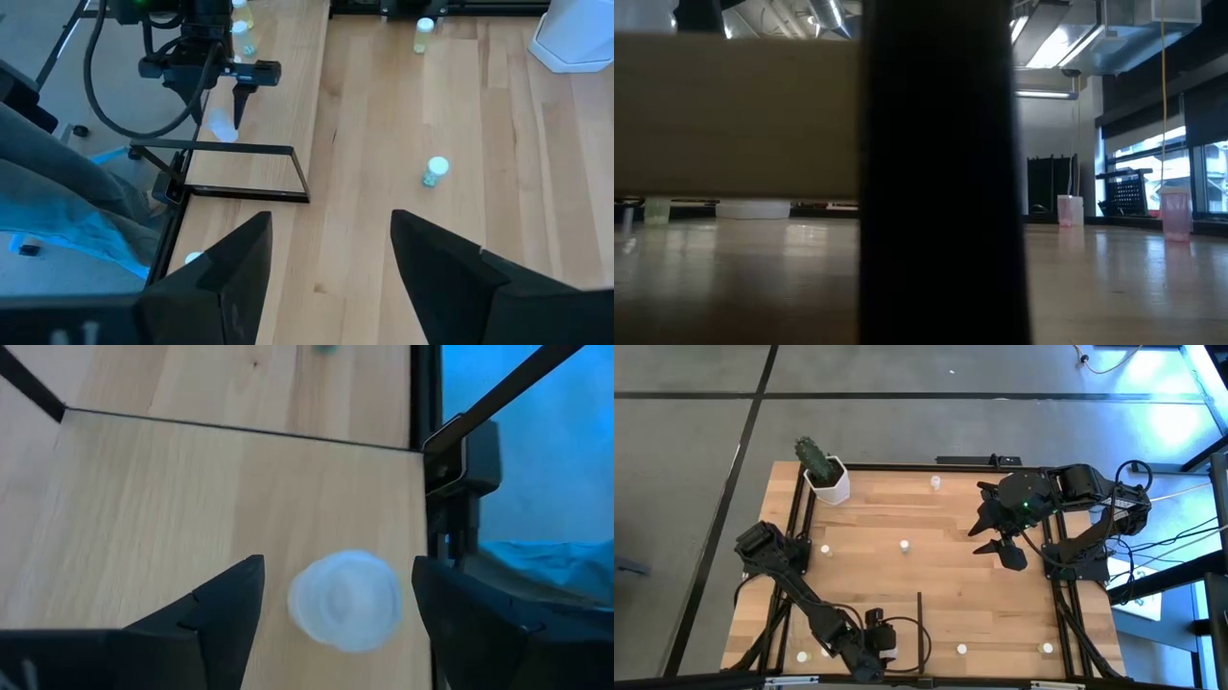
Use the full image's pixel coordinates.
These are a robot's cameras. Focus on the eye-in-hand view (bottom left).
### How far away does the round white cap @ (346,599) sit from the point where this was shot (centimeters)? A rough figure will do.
10 cm

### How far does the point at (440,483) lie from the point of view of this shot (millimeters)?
195 mm

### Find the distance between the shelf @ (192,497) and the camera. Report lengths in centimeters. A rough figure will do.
16 cm

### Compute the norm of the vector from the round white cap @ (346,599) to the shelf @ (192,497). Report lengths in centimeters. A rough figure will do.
10 cm

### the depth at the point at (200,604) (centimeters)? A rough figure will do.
7 cm

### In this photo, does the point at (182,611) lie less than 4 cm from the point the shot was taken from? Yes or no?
no

